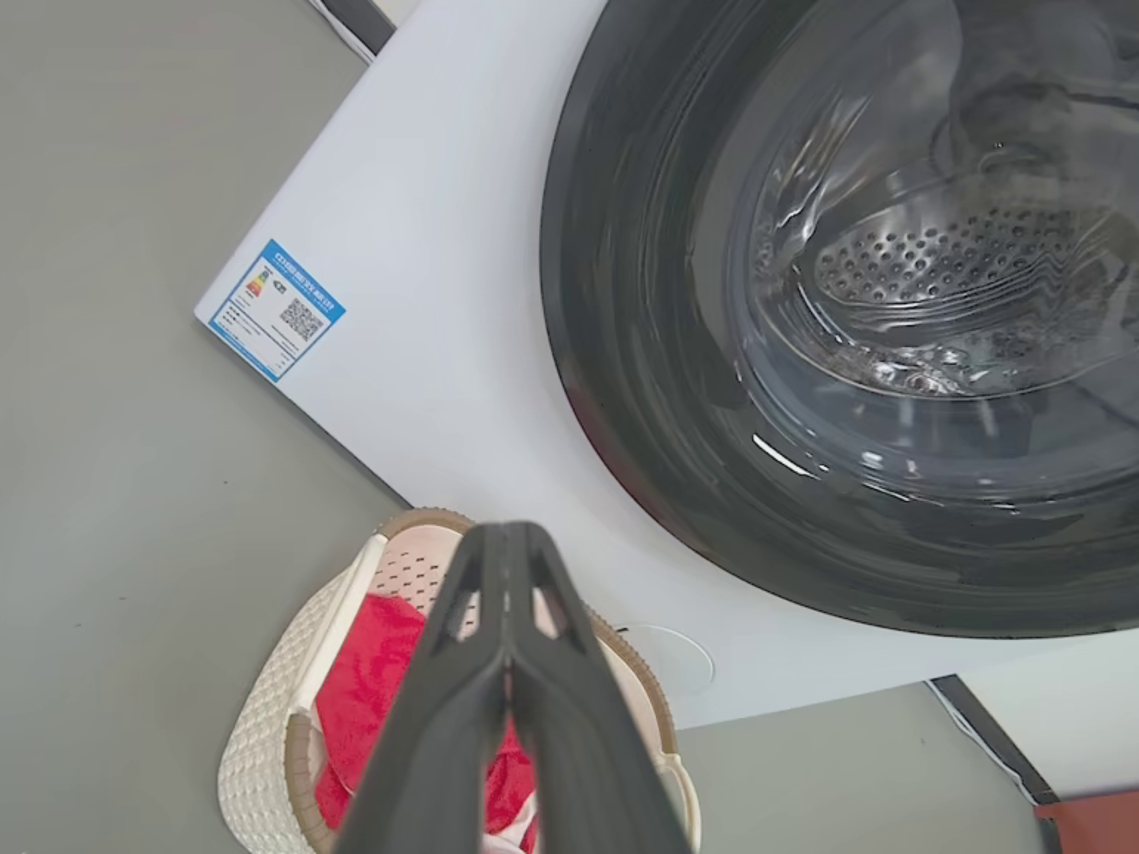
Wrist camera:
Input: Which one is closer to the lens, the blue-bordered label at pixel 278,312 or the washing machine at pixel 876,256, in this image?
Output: the washing machine
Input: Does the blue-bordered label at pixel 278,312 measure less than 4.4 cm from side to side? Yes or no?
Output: no
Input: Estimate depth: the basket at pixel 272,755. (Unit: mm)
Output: 380 mm
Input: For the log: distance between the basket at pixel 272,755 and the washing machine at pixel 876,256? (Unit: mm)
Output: 439 mm
